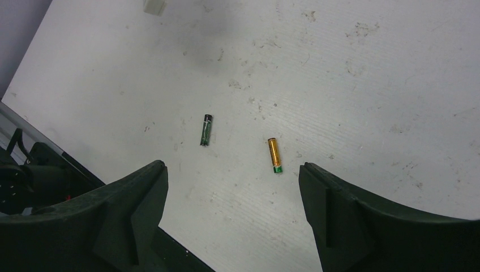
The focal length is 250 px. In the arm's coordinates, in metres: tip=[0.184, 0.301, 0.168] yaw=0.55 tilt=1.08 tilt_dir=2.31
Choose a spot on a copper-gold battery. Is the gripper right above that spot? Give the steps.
Copper-gold battery: pixel (274, 155)
Spot straight below the gripper: (279, 172)
Offset right in the picture ~ -0.004 m
Offset up in the picture ~ 0.020 m
Picture right, in the arm's axes = (cos(yaw), sin(yaw)) = (cos(0.55), sin(0.55)) = (0.853, 0.523)
Picture up, in the arm's axes = (-sin(yaw), cos(yaw)) = (-0.523, 0.853)
Move = offset right * picture right + offset up * picture up = -0.004 * (0.853, 0.523) + 0.020 * (-0.523, 0.853) = (-0.014, 0.015) m
Target = tip + move = (0.184, 0.301) + (-0.014, 0.015) = (0.170, 0.316) m
Length of the move = sqrt((-0.014)**2 + 0.015**2) = 0.021 m
Lined up (within 0.02 m)? 0.021 >= 0.02, so no
